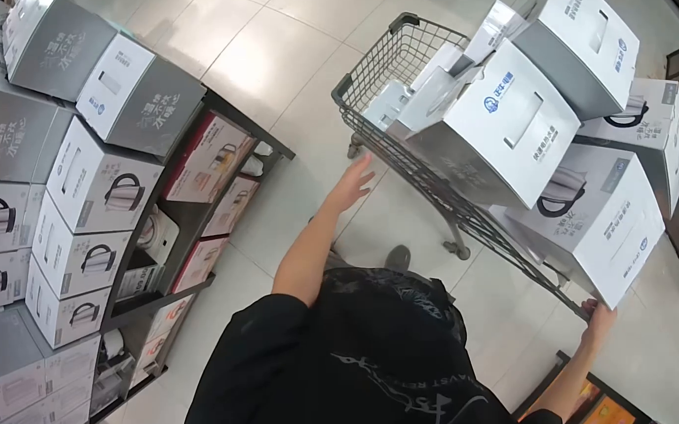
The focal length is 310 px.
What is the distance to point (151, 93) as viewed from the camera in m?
0.86

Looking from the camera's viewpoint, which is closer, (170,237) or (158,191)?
(158,191)

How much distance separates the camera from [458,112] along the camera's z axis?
13.89 inches

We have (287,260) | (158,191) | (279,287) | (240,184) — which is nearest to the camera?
(279,287)

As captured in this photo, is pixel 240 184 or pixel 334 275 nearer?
pixel 334 275

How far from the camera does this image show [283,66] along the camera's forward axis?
5.041 feet

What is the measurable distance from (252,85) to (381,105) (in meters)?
1.08

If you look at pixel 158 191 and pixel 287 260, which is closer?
pixel 287 260

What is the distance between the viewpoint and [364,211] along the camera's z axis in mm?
1464

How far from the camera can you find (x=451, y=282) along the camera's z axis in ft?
4.60

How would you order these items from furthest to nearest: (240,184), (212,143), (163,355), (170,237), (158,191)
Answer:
(163,355), (240,184), (170,237), (212,143), (158,191)

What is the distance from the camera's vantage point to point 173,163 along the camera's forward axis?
0.69m

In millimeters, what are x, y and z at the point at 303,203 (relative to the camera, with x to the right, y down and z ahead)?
(-174, -42, 1484)

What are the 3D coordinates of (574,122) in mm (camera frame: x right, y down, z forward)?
(366, -149, 358)

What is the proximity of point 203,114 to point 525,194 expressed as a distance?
71.1 cm

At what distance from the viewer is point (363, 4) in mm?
1430

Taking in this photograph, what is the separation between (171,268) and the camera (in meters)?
1.06

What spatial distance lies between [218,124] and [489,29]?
70.6 cm

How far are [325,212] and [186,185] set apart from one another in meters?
0.49

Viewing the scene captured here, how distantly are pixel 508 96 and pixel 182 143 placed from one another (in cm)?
70.7

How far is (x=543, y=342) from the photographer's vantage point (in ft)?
4.57

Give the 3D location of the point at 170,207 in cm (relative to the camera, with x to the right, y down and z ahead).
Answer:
(-64.9, -2.5, 103.4)

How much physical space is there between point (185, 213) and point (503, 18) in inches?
45.50
